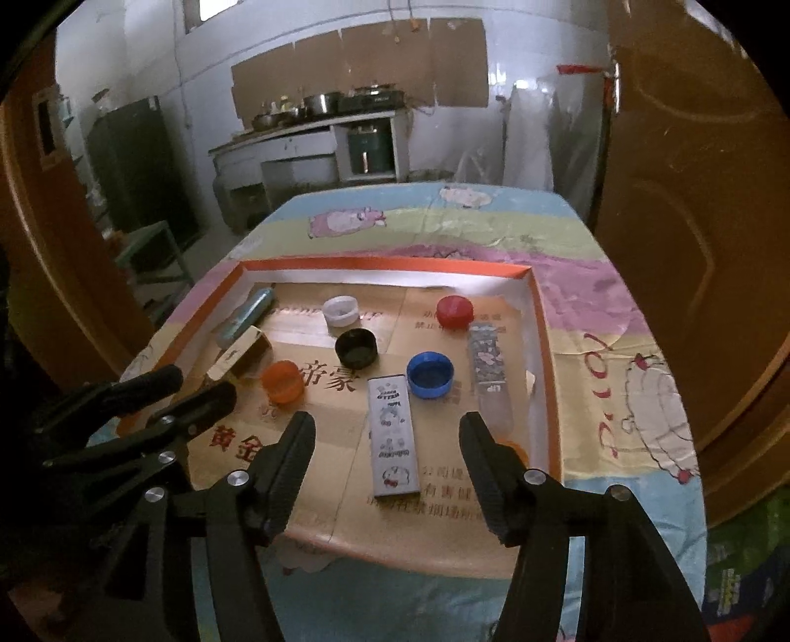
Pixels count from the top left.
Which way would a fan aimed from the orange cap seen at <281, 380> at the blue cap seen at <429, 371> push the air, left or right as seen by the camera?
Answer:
Right.
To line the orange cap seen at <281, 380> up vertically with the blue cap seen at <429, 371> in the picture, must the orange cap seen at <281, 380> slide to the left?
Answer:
No.
